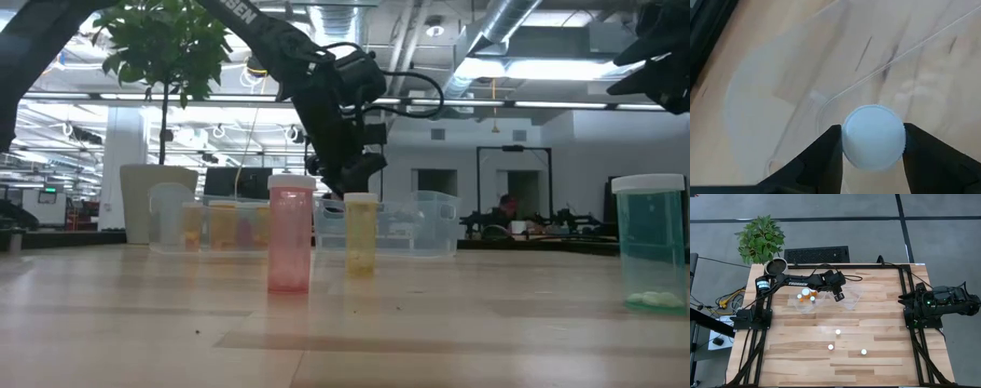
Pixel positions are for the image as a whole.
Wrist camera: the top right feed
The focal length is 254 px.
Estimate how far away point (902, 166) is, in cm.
16.1
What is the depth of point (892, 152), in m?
0.099
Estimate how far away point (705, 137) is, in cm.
20.0
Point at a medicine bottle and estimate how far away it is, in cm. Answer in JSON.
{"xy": [873, 136], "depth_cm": 10.0}
